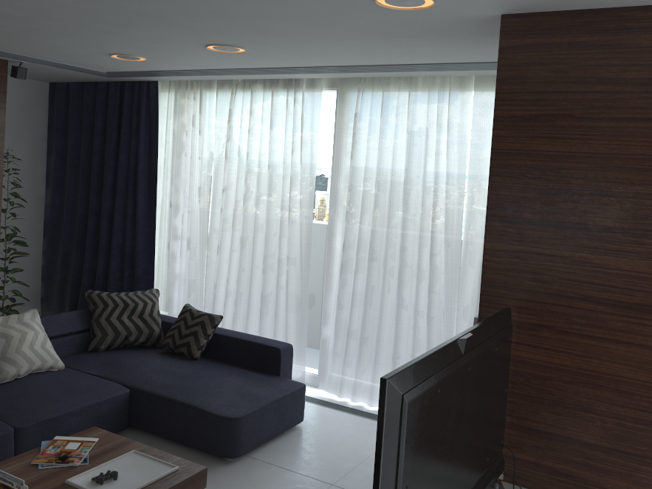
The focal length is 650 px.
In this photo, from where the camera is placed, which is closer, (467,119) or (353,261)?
(467,119)

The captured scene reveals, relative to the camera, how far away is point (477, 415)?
236 cm

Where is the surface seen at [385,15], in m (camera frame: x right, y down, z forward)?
(0.28, -1.06, 2.94)

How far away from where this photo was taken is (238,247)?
5.84 m

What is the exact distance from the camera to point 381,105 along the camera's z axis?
499cm

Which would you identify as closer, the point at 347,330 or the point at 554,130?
the point at 554,130

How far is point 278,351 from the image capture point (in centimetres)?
484

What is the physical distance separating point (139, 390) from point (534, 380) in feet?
8.75

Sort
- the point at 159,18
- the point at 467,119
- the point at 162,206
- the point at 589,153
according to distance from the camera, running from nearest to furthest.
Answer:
the point at 589,153
the point at 159,18
the point at 467,119
the point at 162,206

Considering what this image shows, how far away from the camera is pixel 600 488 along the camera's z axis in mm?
2727

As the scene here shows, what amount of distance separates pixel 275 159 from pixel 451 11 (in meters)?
2.91

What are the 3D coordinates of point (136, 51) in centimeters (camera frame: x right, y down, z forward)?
(-130, -133, 443)

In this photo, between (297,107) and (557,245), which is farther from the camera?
(297,107)

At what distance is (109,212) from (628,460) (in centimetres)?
522

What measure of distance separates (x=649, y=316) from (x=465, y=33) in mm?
1590

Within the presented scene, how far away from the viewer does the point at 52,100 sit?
22.5 ft

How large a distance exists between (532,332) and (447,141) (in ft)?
7.07

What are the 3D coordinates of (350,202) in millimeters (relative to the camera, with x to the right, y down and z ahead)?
(191, -330, 5080)

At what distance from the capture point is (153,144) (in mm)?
6148

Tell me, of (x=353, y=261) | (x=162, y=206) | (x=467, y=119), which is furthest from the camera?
(x=162, y=206)

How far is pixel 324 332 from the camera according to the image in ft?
17.5

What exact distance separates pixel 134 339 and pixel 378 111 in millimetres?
2607

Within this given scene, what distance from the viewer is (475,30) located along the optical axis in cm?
313
